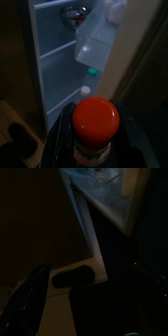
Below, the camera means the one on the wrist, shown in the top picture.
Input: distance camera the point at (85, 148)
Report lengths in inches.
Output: 3.4 in, roughly.
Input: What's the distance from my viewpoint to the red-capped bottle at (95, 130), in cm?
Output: That's 7.1 cm.
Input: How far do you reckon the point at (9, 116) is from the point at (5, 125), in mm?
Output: Straight line: 56 mm.
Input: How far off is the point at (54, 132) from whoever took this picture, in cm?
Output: I'd say 7.4 cm.
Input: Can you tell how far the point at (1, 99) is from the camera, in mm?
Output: The depth is 959 mm.
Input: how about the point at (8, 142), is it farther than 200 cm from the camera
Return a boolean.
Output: false
